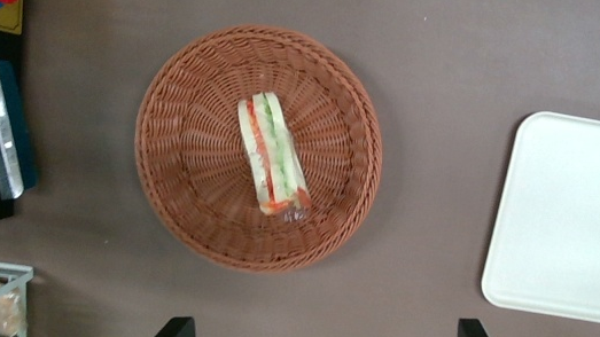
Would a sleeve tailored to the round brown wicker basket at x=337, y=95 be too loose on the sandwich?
Yes
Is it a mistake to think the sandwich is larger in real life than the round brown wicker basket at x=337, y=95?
Yes
